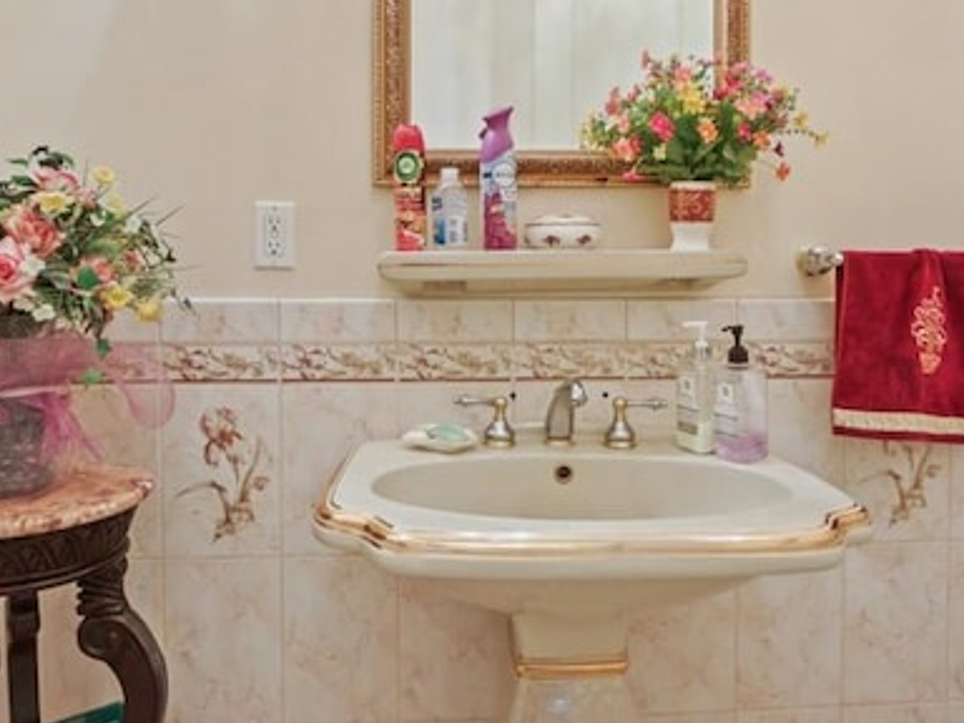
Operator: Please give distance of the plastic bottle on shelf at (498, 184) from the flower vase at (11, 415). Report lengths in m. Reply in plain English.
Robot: distance from the plastic bottle on shelf at (498, 184) to the flower vase at (11, 415) is roughly 0.80 meters
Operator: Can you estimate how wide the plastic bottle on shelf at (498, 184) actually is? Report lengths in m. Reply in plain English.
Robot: The span of the plastic bottle on shelf at (498, 184) from edge to edge is 0.06 meters.
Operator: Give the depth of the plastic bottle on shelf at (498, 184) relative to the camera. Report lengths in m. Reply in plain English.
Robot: As far as I can tell, the plastic bottle on shelf at (498, 184) is 1.59 meters from the camera.
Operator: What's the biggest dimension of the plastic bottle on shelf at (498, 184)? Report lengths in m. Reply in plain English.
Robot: The longest visible dimension of the plastic bottle on shelf at (498, 184) is 0.23 meters.
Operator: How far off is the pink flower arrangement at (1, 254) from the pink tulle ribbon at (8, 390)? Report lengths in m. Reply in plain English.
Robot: The distance of the pink tulle ribbon at (8, 390) from the pink flower arrangement at (1, 254) is about 0.19 meters.
